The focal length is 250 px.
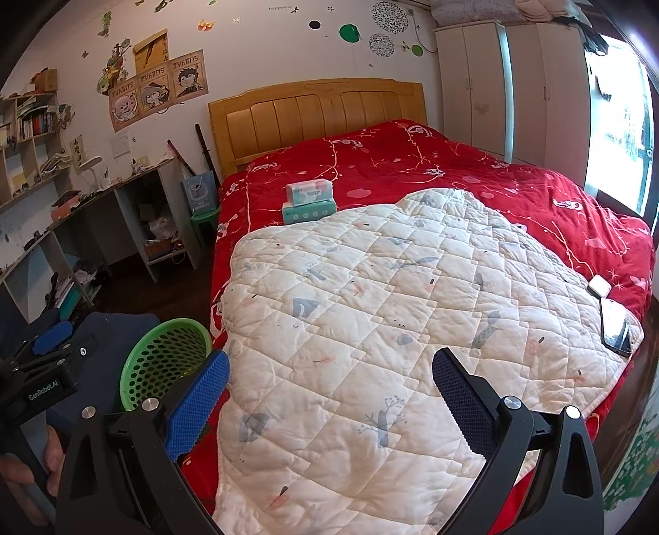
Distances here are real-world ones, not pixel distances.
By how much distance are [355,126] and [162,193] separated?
1543 millimetres

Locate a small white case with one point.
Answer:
(599, 285)

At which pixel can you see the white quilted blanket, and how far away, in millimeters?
(370, 312), 381 millimeters

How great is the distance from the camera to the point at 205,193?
62.58 inches

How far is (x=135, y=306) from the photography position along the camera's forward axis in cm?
135.4

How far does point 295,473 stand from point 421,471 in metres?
0.124

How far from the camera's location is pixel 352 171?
3.830 feet

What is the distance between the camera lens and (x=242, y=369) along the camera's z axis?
30.6 cm

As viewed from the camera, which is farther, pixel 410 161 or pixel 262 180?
pixel 410 161

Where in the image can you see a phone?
(615, 326)

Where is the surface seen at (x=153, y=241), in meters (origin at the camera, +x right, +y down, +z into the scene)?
(-1.203, -0.266, 1.423)

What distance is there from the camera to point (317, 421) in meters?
0.242

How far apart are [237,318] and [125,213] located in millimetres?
1509

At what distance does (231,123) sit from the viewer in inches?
56.79

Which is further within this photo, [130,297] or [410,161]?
[130,297]

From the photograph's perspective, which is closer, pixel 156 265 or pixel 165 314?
pixel 165 314

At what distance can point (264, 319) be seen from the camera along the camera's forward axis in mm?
370

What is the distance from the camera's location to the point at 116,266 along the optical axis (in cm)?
174.1

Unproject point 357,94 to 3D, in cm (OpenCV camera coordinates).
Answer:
(22.4, -145.1, 158.6)

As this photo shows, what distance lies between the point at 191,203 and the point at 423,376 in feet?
6.089
